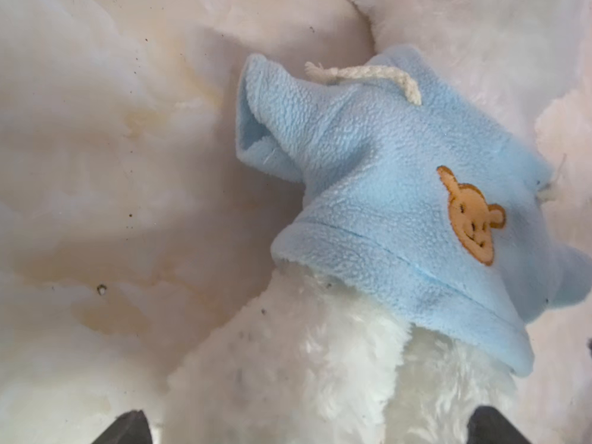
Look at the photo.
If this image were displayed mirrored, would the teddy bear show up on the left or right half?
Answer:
Left.
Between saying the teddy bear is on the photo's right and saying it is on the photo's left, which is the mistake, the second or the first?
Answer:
The second.
